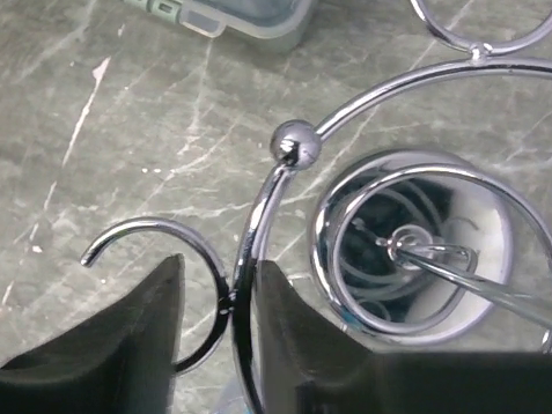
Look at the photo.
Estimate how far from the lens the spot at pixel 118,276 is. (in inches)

16.3 inches

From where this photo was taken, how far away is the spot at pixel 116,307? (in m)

0.101 metres

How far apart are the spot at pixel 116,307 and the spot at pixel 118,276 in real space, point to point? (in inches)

13.1 inches

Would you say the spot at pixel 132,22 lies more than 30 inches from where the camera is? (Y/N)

N

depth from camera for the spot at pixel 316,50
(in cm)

38.8 centimetres

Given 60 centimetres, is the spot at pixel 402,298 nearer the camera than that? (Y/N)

Y

